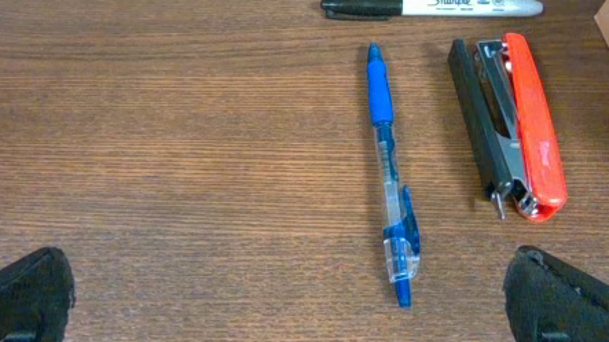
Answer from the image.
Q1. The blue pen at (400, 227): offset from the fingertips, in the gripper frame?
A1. 4.9 cm right / 6.3 cm down / 8.7 cm forward.

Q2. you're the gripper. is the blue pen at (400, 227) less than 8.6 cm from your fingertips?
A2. No.

